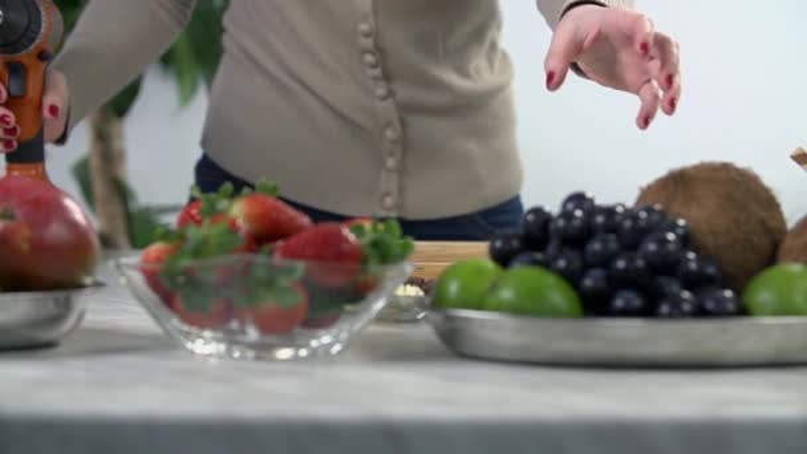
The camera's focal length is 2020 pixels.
Checking: how far is the green lime at (x=532, y=294) from my camera right now, in feet? 4.2
how far between the coconut at (x=724, y=215) and the red strawberry at (x=325, y=254)
(Unit: feet) 1.0
Depth estimate for the bunch of grapes at (x=619, y=259), please. (Unit: feet) 4.3
Is the red strawberry at (x=325, y=254) at less than 1.8 feet from the camera? (yes/no) No.
distance camera the coconut at (x=724, y=215)
(Unit: feet) 4.7
Which one's further back, the blue jeans at (x=413, y=228) or the bowl of strawberries at (x=267, y=276)? blue jeans
What's the depth to the surface at (x=355, y=317), in feet? 4.3
